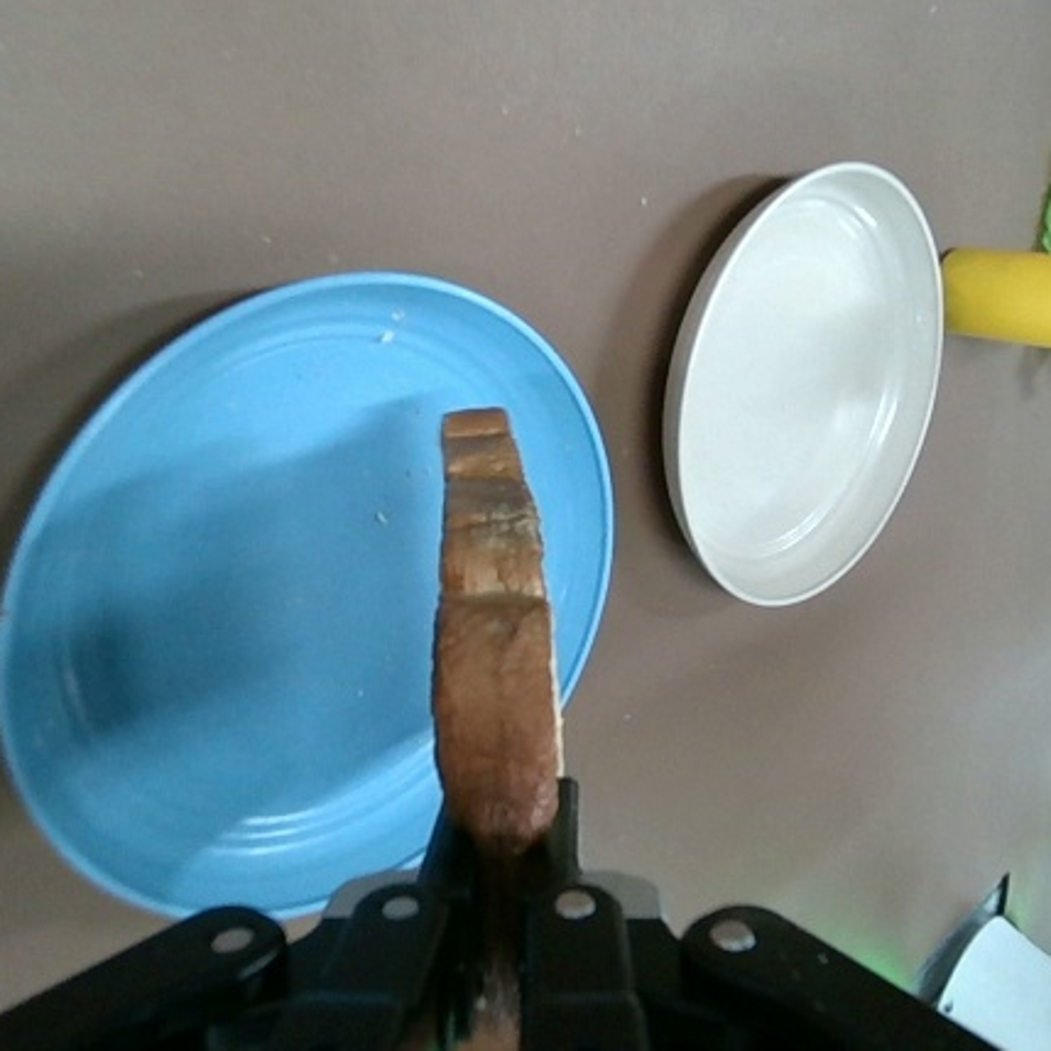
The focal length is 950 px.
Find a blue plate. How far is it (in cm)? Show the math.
Position in the image: (214, 635)
Endpoints: (58, 849), (534, 334)
Apparent size = sqrt((534 - 58)**2 + (849 - 334)**2) = 701 px
Physical size ~ 19.6 cm
Distance from the camera = focal length * physical size / apparent size = 950 * 19.6 / 701 = 26.6 cm
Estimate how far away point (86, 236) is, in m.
0.234
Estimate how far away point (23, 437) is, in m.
0.234
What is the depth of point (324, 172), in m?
0.271
